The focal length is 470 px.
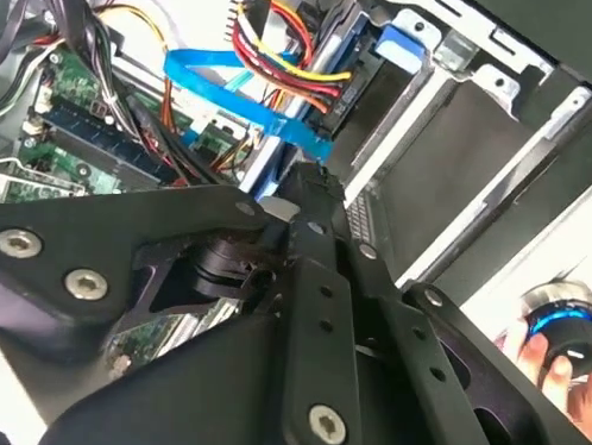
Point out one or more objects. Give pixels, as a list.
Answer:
- blue data cable (244, 106)

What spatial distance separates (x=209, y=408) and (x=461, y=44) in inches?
6.09

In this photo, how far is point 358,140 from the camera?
189 millimetres

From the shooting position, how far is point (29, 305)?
62mm

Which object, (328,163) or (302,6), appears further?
(302,6)

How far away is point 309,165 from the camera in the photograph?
156mm

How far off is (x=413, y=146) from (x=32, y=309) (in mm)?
305

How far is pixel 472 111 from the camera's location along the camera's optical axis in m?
0.267

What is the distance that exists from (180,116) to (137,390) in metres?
0.268

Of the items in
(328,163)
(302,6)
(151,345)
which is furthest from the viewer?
(151,345)

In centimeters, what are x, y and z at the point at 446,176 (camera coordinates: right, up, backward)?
(8.1, 2.5, -25.8)

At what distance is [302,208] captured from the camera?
0.136 m

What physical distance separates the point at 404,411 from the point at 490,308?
0.382 meters

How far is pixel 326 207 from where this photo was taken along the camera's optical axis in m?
0.143

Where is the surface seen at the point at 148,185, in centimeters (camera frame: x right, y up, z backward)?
(-11.0, 2.8, -34.7)

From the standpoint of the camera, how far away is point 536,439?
8.8cm

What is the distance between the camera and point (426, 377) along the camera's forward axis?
0.268 ft

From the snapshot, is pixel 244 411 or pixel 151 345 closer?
pixel 244 411
